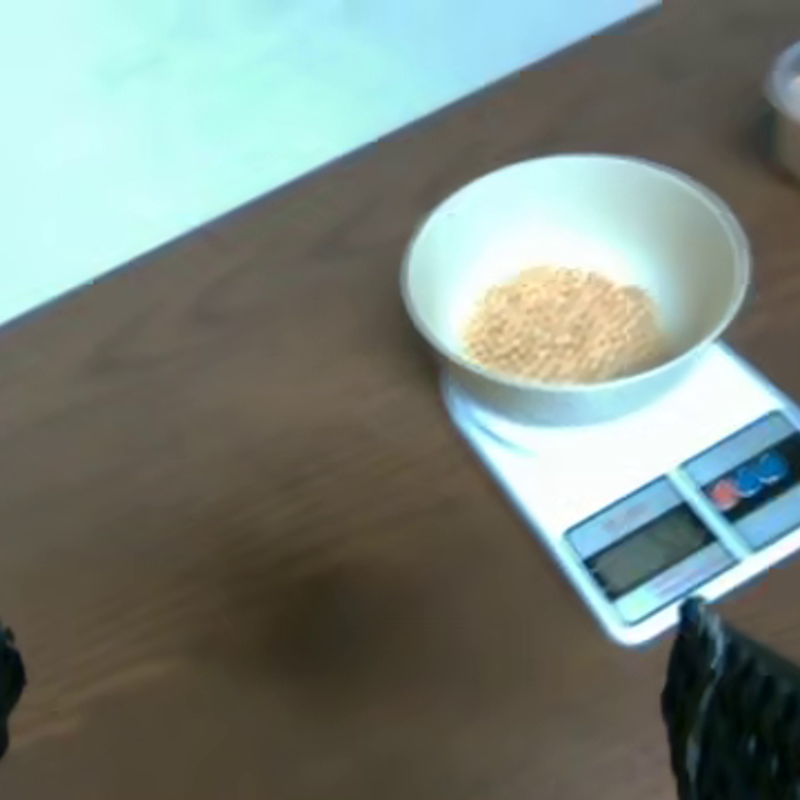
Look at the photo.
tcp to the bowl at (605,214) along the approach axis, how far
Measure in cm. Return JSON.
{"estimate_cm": 35.7}
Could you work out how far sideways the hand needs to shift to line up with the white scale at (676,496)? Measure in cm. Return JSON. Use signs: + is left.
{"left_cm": -16.8}
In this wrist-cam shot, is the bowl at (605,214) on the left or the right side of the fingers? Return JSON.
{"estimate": "right"}
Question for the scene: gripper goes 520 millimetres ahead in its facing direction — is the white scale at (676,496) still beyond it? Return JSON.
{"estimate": false}
